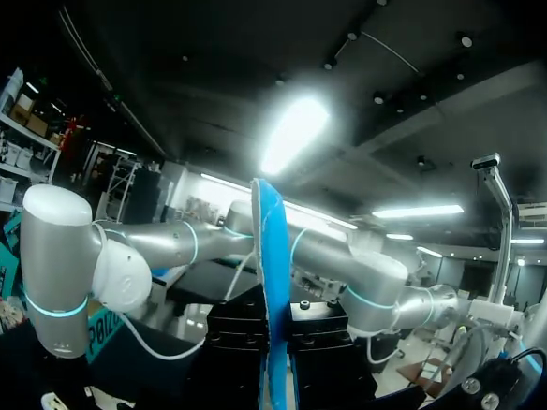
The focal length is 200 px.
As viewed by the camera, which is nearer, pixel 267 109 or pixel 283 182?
pixel 267 109

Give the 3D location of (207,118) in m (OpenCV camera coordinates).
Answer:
(-1.412, -1.858, 3.785)

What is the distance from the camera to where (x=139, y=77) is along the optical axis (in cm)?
236.8

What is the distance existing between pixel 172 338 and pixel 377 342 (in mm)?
1860

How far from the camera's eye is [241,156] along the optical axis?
17.208 ft

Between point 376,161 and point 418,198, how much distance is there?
1.961m

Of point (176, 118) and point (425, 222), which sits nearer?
point (176, 118)

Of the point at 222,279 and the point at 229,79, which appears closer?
the point at 222,279

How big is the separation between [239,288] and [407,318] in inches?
59.20

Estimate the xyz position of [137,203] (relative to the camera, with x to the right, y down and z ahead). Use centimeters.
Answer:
(-132.1, -2.6, 159.1)

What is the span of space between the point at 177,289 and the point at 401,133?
286.8 cm

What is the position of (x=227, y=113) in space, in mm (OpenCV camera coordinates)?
(-891, -1754, 3444)

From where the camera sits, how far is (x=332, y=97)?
2.340 metres

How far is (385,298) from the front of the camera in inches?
12.89

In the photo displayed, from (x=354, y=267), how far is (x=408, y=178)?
3809mm

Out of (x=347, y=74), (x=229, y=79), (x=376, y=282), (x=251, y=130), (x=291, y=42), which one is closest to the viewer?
(x=376, y=282)

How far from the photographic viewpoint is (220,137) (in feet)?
14.600

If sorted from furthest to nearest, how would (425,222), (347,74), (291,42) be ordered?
(425,222)
(347,74)
(291,42)

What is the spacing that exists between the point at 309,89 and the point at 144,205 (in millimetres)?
2425

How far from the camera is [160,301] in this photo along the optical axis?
1.166m

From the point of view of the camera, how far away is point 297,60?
190.2 cm

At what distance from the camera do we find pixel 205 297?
1184mm

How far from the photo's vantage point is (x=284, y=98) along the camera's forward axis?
2.647 meters
